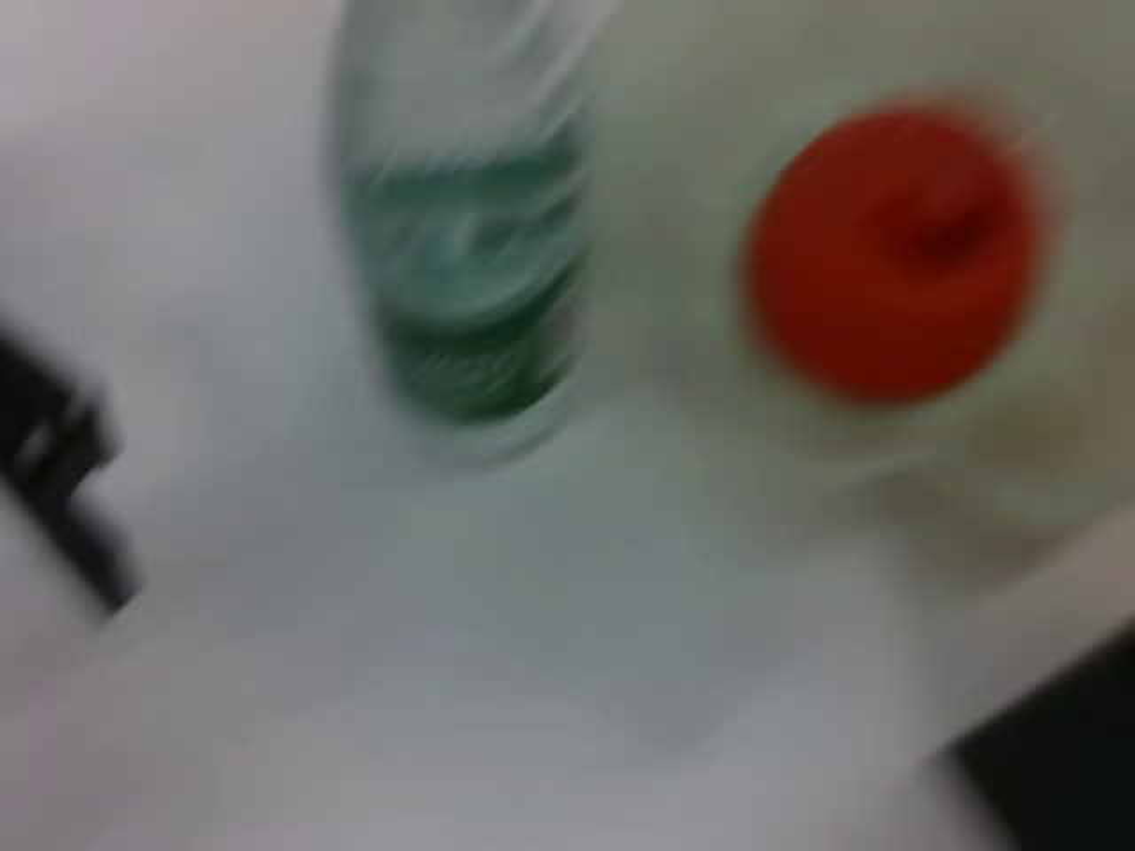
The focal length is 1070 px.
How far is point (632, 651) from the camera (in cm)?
30.3
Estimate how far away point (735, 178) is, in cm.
35.7
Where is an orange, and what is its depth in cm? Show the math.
Location: (885, 247)
Edges: (818, 381), (976, 125)
Apparent span = sqrt((976 - 818)**2 + (381 - 125)**2) = 301 px
True span ~ 8.2 cm
Depth = focal length * true span / apparent span = 1070 * 8.2 / 301 = 29.1 cm
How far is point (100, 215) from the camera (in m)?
0.357
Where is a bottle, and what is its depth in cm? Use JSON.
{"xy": [465, 266], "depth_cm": 23.8}
